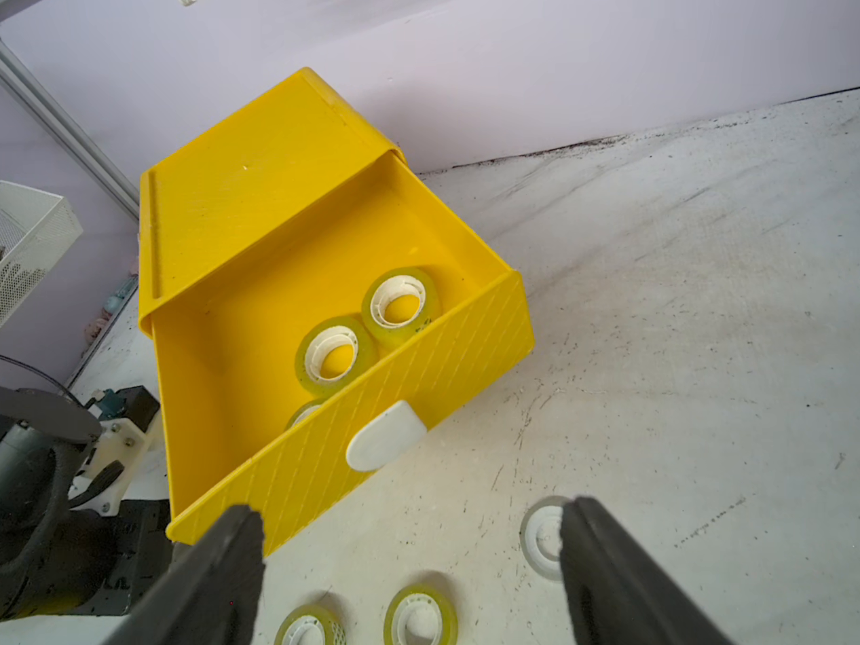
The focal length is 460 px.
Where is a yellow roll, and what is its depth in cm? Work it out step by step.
Position in the image: (421, 628)
Edges: (384, 629), (457, 629)
Apparent size = 457 - 384 = 73 px
Real size ~ 5.0 cm
Distance from the camera = focal length * real size / apparent size = 460 * 5.0 / 73 = 31.5 cm
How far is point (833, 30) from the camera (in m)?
0.434
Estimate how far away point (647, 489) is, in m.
0.319
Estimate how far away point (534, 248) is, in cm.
49.4
